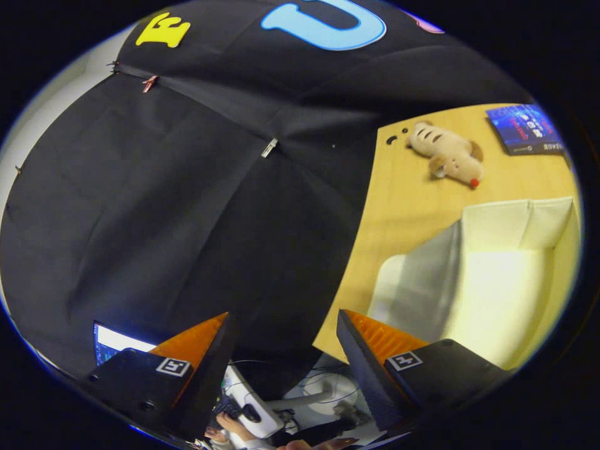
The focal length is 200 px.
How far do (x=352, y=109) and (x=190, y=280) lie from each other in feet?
3.212

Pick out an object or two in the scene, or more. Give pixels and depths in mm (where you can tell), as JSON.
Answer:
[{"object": "lit screen", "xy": [115, 343]}, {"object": "white storage box", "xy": [482, 275]}, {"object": "wooden table", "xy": [406, 205], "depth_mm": 454}, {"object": "tan plush toy", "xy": [447, 156], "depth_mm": 333}, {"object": "blue book", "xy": [525, 128]}]

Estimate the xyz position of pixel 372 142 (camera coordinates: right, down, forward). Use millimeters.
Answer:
(328, -424, 816)

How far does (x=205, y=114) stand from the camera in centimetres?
69.5

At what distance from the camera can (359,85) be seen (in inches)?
21.01

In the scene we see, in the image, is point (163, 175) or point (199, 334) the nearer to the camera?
point (199, 334)

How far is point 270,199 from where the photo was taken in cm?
82.0

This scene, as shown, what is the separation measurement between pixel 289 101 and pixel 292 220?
0.590 meters

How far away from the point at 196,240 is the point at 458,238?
73.6 centimetres

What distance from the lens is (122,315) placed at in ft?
1.558

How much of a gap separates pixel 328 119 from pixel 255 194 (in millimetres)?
477

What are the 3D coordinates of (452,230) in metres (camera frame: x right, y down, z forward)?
(0.191, 0.005, 0.205)

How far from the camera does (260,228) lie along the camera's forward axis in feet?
2.593

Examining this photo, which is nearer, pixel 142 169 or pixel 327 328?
pixel 327 328

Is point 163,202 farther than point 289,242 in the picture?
No

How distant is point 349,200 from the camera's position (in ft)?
3.352

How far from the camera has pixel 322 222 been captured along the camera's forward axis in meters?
0.944

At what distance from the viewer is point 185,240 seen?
0.649 meters
